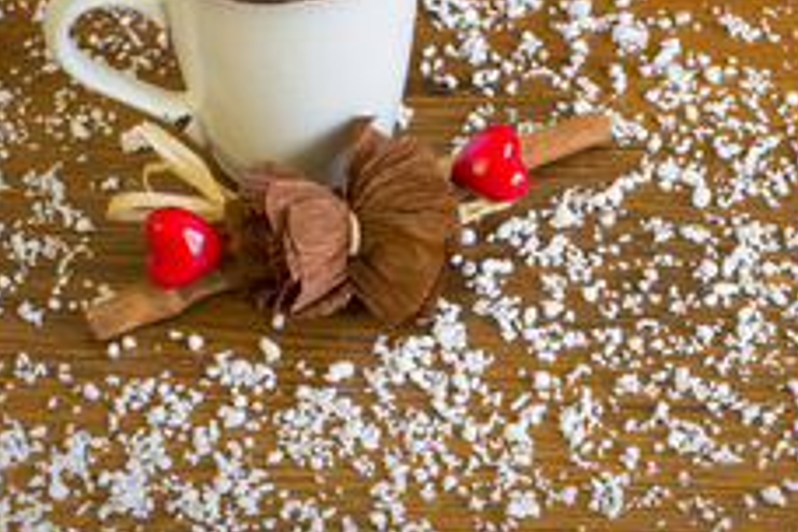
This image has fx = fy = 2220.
I want to know how far the white ceramic mug is from the camera. Round it. Tell me briefly.
Roughly 60 cm.

I'd like the distance from the camera to the cinnamon stick seen at column 225, row 274. Round it. Tell me briefly.
It's 64 cm away.

how far is it the cinnamon stick seen at column 225, row 274 to the white ceramic mug seen at column 264, row 36
Round it. Tell me briefly.
Around 8 cm.

Need depth of the point at column 740, row 446 from the camera. Round it. Tell me briefly.
Maybe 62 cm.

